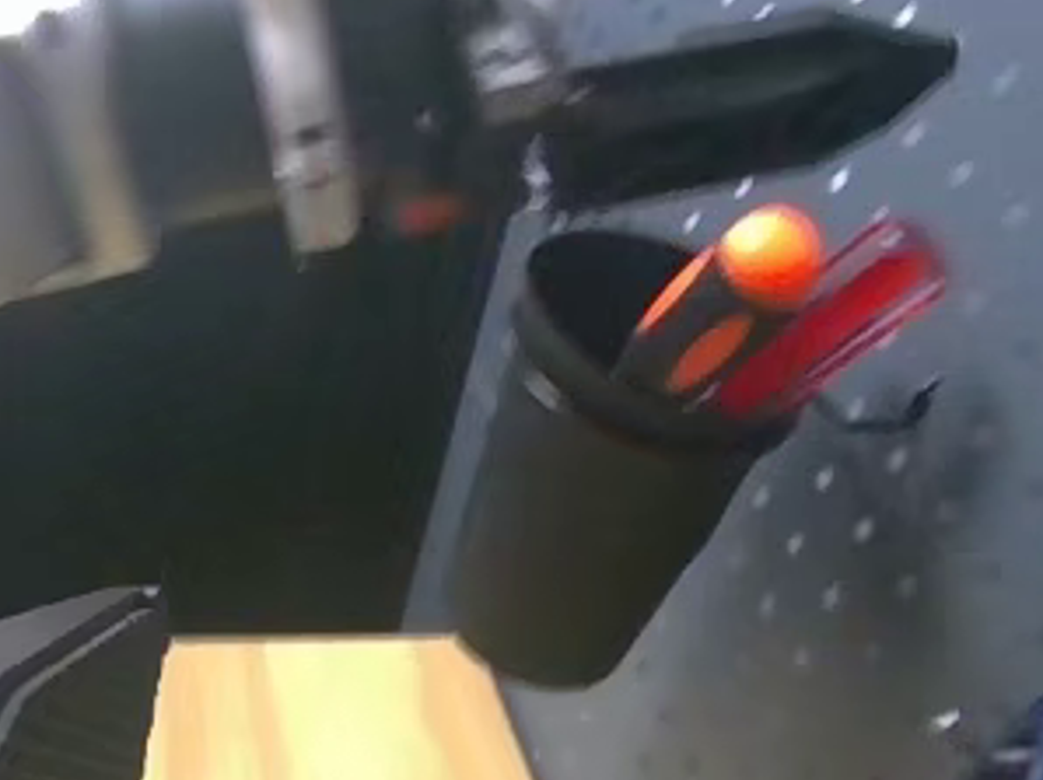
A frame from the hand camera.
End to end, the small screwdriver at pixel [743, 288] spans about 0.056 m.
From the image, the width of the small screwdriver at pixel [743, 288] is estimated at 0.024 m.
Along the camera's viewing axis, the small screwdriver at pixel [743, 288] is 0.297 m out.
